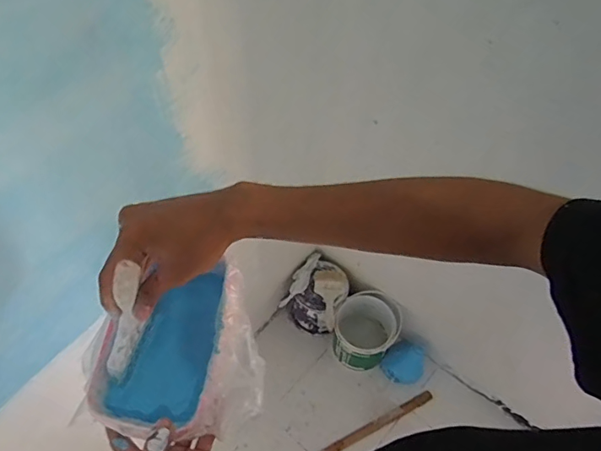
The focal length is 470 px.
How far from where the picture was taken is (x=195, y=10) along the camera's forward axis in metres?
0.642

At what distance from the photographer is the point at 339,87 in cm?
70.1

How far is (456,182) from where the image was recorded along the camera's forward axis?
40.3 cm

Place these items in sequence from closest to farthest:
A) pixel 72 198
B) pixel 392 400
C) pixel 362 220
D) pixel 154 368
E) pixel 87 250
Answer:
pixel 362 220 < pixel 154 368 < pixel 72 198 < pixel 87 250 < pixel 392 400

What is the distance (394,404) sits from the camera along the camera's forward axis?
143.9 cm

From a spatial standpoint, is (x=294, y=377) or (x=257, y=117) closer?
(x=257, y=117)

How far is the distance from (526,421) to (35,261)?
4.576 ft

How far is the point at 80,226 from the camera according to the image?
66.1 cm

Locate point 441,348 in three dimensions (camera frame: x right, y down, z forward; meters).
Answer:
(0.434, 0.379, 1.458)

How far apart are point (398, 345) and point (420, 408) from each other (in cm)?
19.4

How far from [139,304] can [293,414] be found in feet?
3.724

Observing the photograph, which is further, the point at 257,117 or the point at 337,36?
the point at 257,117

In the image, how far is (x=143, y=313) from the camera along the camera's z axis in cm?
40.0

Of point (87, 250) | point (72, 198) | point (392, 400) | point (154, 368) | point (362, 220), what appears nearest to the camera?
point (362, 220)

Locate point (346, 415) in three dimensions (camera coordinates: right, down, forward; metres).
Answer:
(0.139, 0.573, 1.428)

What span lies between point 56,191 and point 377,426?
1.142m

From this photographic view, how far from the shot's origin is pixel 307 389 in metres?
1.454

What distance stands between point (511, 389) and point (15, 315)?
1323 mm

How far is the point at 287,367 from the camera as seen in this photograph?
147.4cm

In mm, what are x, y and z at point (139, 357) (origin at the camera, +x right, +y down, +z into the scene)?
(-168, 138, 493)

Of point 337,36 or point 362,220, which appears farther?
point 337,36

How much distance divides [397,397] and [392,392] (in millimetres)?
20

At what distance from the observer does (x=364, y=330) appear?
4.940 feet
